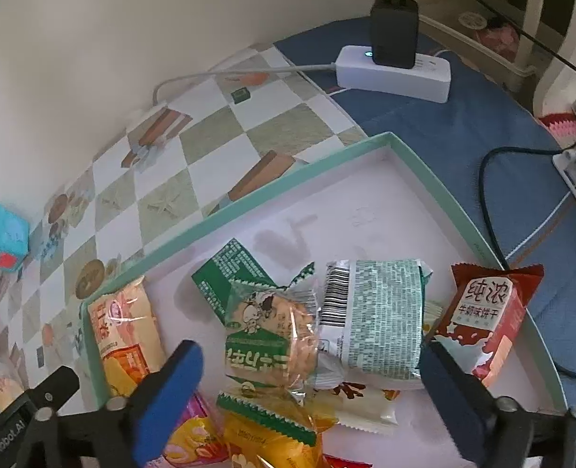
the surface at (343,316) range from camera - 13.2 cm
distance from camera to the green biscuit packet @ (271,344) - 12.1 cm
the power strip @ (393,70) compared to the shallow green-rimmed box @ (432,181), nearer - the shallow green-rimmed box
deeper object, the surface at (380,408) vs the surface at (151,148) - the surface at (151,148)
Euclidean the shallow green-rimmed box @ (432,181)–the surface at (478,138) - 9.8 cm
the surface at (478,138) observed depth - 21.1 cm
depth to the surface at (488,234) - 17.4 cm
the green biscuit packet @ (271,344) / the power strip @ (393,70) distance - 26.0 cm
